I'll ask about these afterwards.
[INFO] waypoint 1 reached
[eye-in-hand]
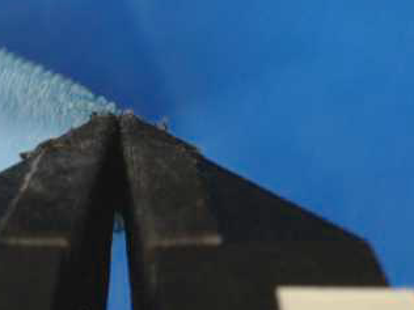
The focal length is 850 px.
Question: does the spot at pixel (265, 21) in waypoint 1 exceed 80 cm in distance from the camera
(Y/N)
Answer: N

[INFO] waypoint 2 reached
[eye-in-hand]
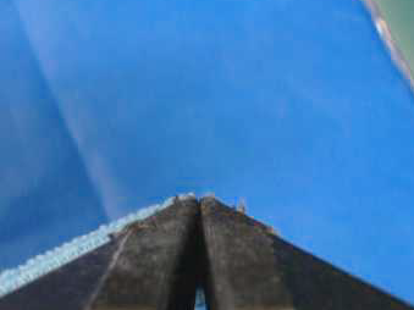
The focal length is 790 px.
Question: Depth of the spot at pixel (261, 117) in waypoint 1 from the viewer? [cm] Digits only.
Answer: 34.3

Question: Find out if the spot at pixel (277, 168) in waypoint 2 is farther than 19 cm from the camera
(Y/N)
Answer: Y

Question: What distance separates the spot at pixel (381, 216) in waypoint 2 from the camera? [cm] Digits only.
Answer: 32.9

